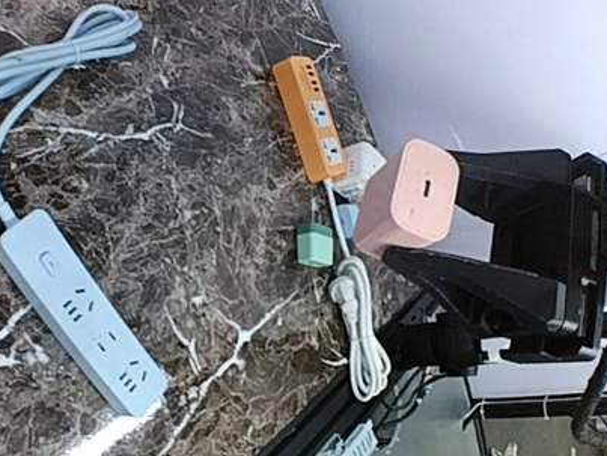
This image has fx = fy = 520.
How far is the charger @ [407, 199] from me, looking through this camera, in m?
0.206
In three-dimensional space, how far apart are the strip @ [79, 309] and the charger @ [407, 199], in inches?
9.9
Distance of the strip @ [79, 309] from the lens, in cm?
34.1
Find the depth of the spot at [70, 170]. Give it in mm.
387
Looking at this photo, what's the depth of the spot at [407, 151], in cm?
21.3
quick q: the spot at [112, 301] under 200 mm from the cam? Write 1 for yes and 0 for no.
0
